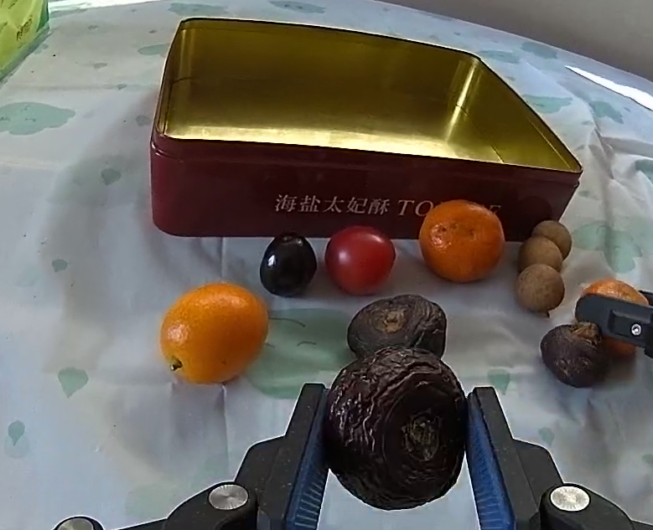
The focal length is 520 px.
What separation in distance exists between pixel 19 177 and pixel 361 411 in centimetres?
24.3

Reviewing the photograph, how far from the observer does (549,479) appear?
8.1cm

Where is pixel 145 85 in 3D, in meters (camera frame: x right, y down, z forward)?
(-0.134, -0.128, 0.343)

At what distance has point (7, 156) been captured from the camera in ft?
0.85

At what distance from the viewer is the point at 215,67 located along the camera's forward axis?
0.35 meters

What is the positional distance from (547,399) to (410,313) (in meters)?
0.07

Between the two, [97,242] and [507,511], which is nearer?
[507,511]

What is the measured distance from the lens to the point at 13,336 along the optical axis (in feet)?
0.59

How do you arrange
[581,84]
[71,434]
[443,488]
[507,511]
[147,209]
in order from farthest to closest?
[581,84] > [147,209] > [71,434] > [443,488] > [507,511]

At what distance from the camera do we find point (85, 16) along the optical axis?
436mm

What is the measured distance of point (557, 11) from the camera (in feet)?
2.36

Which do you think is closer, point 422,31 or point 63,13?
point 63,13

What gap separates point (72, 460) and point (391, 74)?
34.7 centimetres

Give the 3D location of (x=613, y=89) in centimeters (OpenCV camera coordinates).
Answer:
(38.5, -24.5, 59.7)

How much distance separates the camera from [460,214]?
0.24 metres

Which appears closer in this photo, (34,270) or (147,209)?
(34,270)

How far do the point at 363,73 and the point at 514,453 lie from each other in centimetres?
34.8

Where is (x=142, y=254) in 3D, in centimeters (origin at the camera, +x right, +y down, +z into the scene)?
(-8.5, -0.5, 22.6)

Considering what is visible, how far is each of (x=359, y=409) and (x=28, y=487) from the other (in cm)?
12.2

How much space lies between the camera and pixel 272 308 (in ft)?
0.72

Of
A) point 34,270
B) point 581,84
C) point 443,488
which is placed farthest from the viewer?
point 581,84

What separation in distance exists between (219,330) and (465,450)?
95 millimetres

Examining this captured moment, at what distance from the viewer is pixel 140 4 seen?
0.48m
